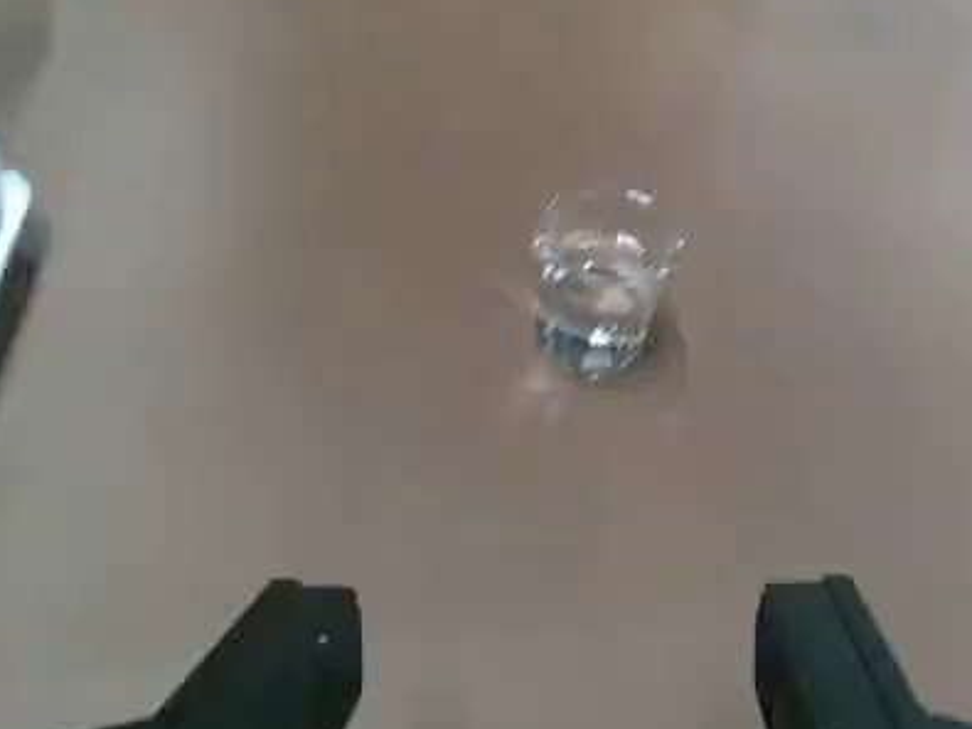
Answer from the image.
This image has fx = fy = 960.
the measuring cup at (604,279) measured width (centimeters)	6
